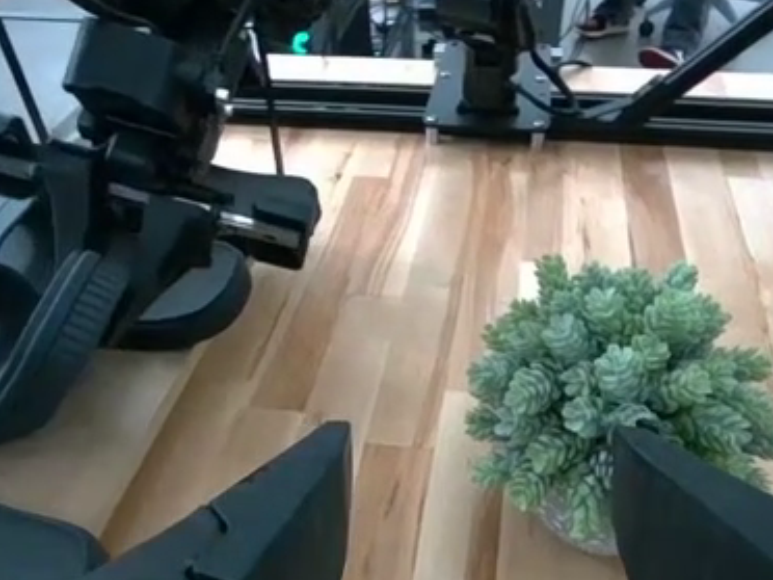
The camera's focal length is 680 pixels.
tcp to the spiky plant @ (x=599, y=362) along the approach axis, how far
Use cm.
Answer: Approximately 16.7 cm.
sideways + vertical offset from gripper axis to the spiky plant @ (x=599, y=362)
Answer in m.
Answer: Move 0.060 m right and 0.050 m down.
